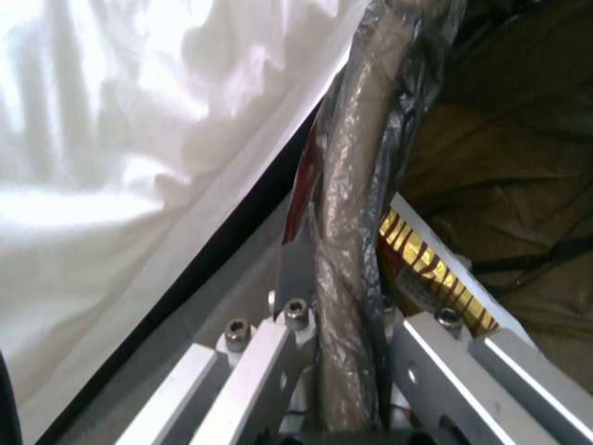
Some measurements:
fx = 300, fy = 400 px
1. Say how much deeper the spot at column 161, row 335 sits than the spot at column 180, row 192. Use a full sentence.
The range offset of the spot at column 161, row 335 beyond the spot at column 180, row 192 is 89 mm.
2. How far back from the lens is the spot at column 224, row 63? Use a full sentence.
In this image, the depth of the spot at column 224, row 63 is roughly 253 mm.
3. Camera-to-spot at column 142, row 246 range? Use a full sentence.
The camera is separated from the spot at column 142, row 246 by 244 mm.
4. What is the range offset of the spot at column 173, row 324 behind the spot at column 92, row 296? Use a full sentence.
The depth offset of the spot at column 173, row 324 relative to the spot at column 92, row 296 is 132 mm.
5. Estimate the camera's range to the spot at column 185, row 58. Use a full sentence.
By my estimate, the spot at column 185, row 58 is 226 mm from the camera.
